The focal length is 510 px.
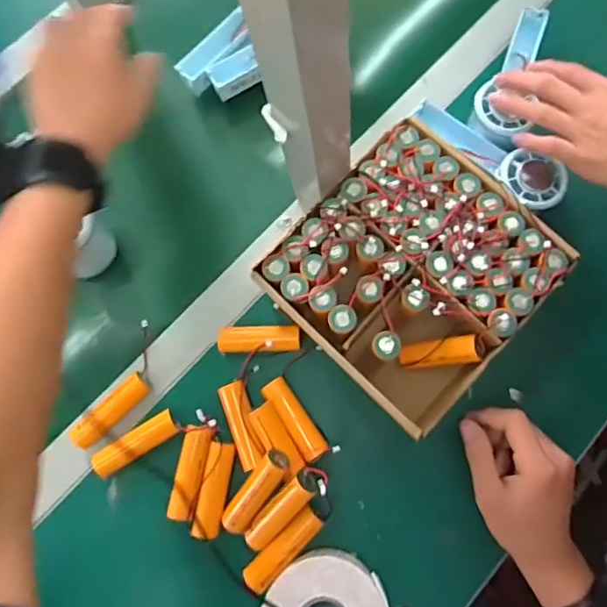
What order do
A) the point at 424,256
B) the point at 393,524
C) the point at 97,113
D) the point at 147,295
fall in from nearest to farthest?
the point at 97,113, the point at 424,256, the point at 393,524, the point at 147,295

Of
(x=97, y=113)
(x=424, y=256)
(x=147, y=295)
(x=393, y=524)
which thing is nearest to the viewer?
(x=97, y=113)

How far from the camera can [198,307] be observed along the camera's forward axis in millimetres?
499

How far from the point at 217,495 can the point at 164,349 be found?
134 millimetres

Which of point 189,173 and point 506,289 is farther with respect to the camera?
point 189,173

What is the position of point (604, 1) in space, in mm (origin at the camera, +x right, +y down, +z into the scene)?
(328, -328, 502)

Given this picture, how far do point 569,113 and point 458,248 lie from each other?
0.135 metres

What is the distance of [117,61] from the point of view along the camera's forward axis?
38.2 centimetres

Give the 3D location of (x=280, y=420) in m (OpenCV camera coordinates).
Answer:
(-0.017, 0.094, 0.444)

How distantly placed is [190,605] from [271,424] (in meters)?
0.169

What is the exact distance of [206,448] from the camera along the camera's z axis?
1.476ft

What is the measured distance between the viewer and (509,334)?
38.7cm

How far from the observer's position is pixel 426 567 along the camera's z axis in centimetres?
43.3

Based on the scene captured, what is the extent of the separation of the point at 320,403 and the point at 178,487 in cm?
13.2

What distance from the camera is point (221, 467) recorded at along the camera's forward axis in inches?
17.62

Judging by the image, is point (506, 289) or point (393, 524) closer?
point (506, 289)

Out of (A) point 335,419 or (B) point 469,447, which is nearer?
(B) point 469,447

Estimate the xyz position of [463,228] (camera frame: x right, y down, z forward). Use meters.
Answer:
(0.129, -0.061, 0.398)

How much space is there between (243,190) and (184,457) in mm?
269

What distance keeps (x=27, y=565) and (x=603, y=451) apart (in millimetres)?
1194

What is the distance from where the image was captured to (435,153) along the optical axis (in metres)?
0.412

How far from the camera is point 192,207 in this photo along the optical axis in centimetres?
53.7

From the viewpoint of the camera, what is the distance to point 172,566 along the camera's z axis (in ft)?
1.552
